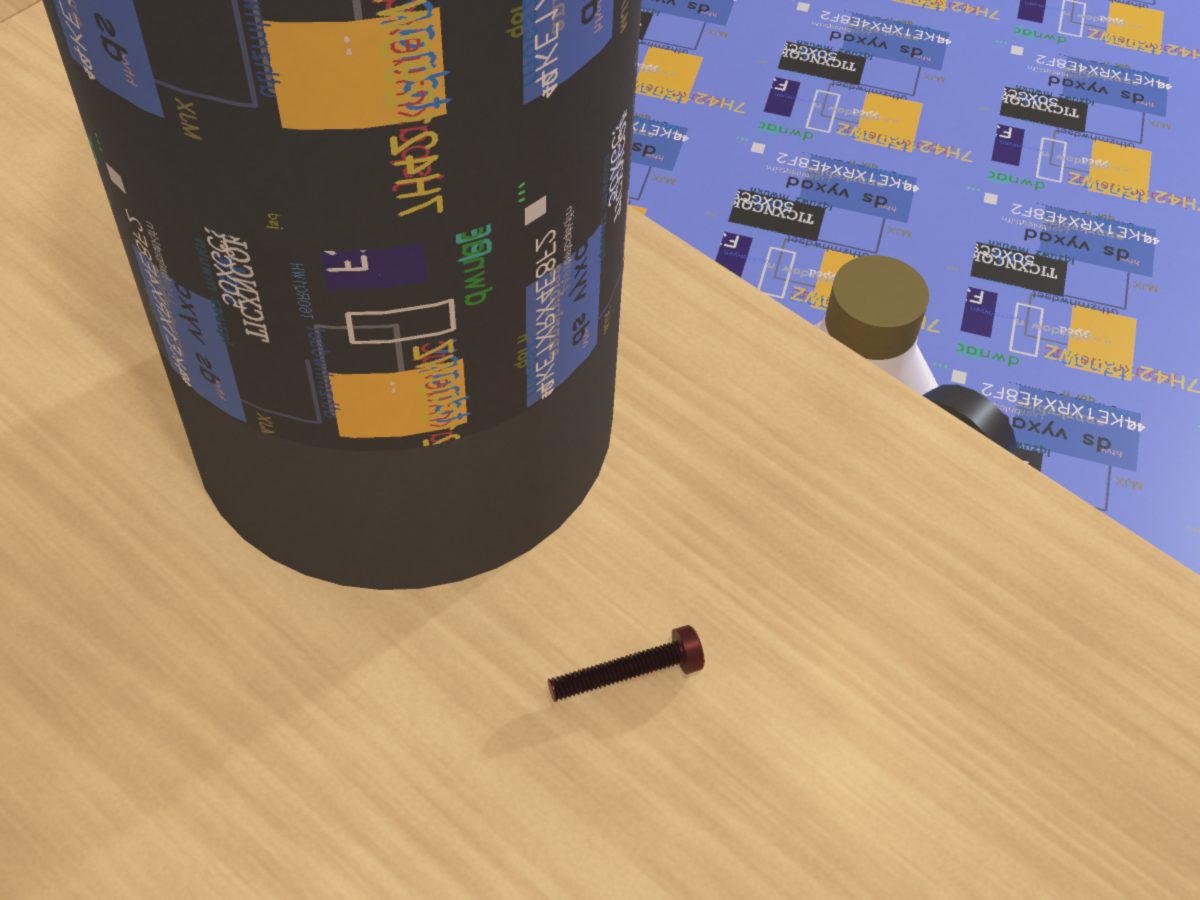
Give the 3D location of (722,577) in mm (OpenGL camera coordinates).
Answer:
(21, -22, -249)

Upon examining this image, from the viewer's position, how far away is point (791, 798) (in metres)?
0.226

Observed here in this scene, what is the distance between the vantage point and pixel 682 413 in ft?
0.883

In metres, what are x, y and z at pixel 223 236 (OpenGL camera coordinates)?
(-0.046, 0.026, -0.180)

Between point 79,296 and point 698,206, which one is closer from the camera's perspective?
point 79,296

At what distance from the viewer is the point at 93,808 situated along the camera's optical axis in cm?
22.2

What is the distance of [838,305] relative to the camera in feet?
1.491

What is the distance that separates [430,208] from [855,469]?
0.374 ft

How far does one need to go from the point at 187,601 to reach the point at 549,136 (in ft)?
0.360

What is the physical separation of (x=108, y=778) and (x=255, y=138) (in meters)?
0.110

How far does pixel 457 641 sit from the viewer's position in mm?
240

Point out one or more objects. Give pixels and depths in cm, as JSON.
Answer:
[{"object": "bolt", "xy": [633, 665], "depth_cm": 23.3}]

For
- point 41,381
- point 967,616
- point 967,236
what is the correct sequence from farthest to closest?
point 967,236 → point 41,381 → point 967,616

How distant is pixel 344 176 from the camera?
16.9 centimetres

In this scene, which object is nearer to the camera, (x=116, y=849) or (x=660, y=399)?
(x=116, y=849)

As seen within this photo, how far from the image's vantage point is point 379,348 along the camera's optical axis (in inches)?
7.66

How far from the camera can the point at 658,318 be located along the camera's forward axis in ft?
0.927

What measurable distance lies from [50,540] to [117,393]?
3.2 cm
